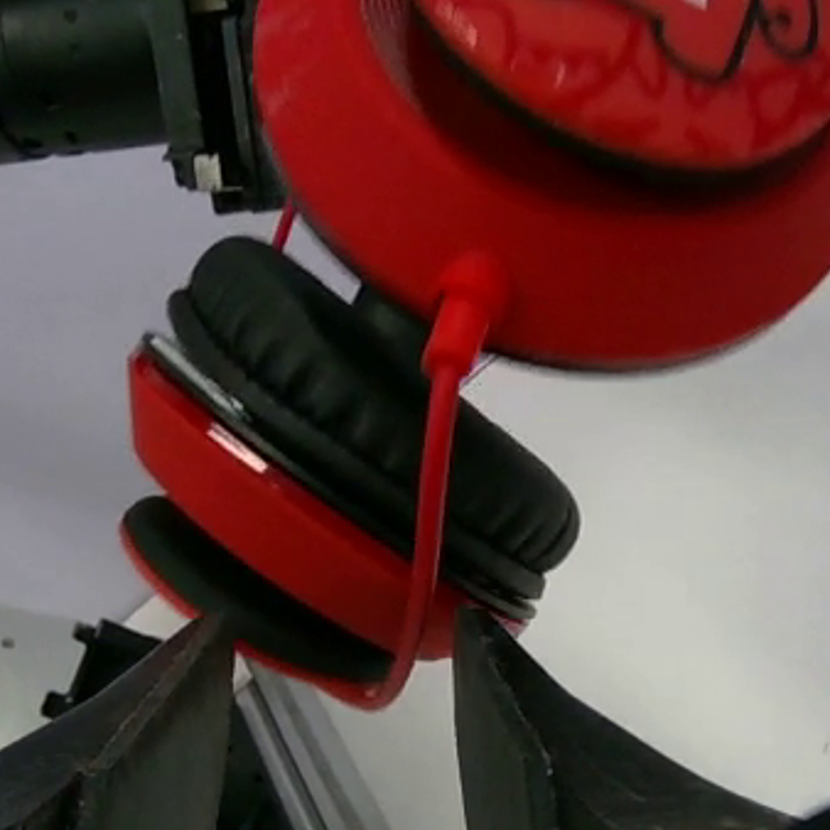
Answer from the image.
The red ear cup located at 634,273 sits 68 millimeters from the gripper's fingertips.
